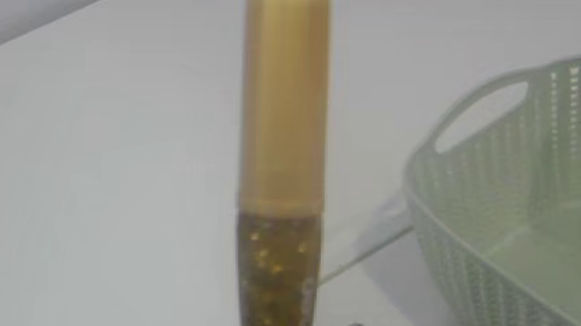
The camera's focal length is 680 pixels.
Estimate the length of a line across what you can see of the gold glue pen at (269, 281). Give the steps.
Actual span ≈ 1.2 cm
Opposite edges: (240, 280), (317, 283)
Span in pixels = sqrt((317 - 240)^2 + (283 - 280)^2) = 77 px
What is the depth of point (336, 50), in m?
0.607
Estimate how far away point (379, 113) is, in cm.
52.5
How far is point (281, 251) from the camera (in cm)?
10.0
